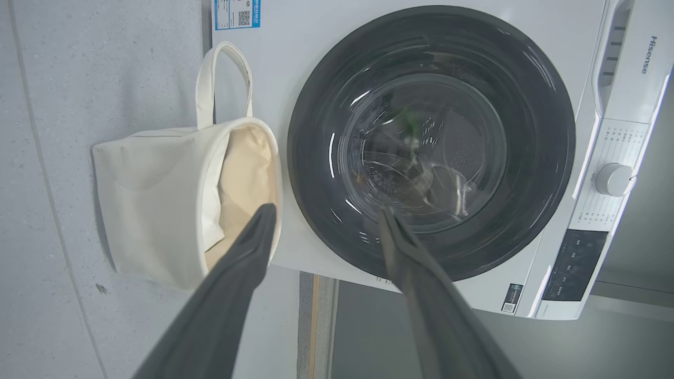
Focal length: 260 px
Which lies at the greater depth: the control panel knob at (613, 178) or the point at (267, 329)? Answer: Farther: the point at (267, 329)
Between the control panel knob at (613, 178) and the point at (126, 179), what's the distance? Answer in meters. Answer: I'd say 0.798m.
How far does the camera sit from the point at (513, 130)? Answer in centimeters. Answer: 44.5cm or so.
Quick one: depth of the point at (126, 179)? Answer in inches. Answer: Around 14.7in.
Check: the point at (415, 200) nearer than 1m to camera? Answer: yep
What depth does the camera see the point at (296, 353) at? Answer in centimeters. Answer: It's about 149.8cm away.
